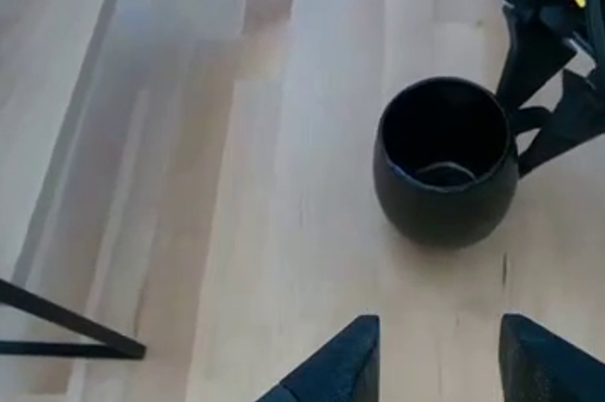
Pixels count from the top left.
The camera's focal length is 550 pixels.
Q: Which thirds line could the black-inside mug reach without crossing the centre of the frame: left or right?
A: right
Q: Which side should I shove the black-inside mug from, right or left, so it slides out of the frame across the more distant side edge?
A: right
